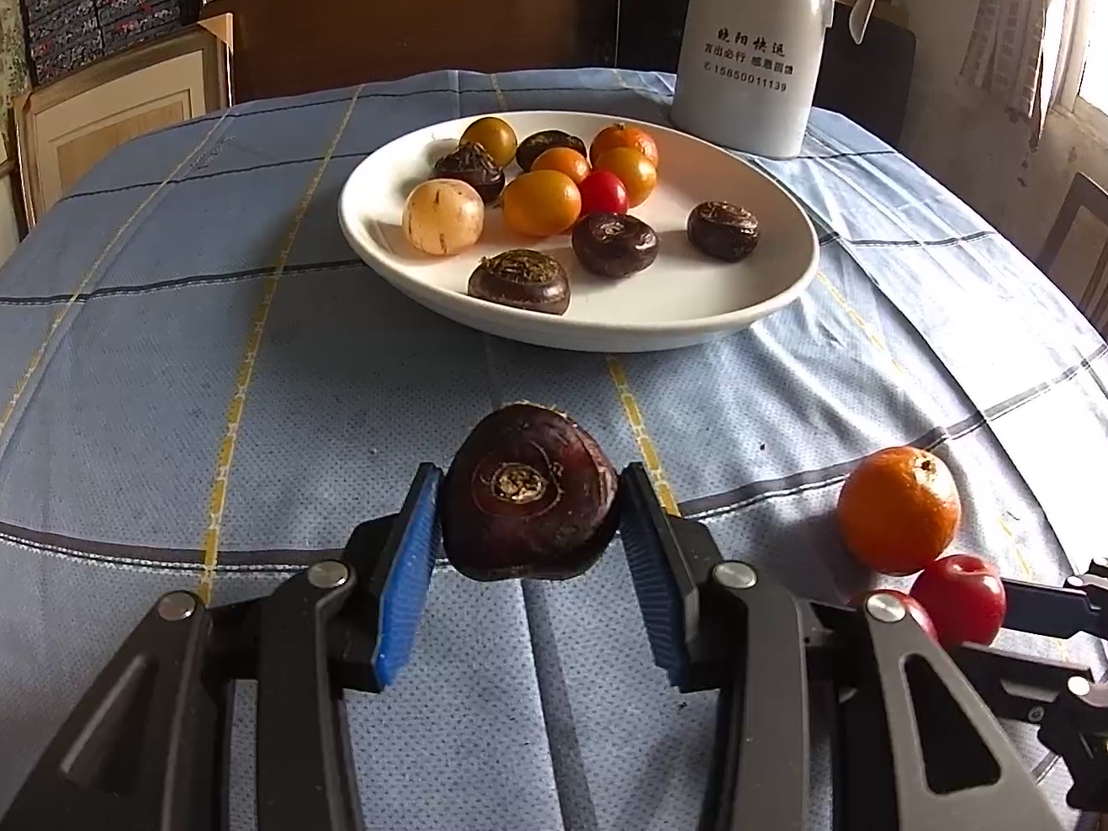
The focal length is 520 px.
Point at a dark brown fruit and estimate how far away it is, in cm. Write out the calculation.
Position in the image: (529, 485)
Endpoints: (442, 491), (615, 491)
Apparent size = 615 − 442 = 173 px
True size ≈ 3.9 cm
Depth = focal length × true size / apparent size = 520 × 3.9 / 173 = 11.7 cm
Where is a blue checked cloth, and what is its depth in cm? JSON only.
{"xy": [183, 390], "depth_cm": 19.2}
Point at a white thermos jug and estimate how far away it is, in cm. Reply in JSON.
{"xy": [758, 18], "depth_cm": 34.7}
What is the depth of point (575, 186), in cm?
26.1
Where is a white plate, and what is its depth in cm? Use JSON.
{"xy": [688, 299], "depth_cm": 23.8}
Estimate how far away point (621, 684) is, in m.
0.122
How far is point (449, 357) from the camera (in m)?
0.213
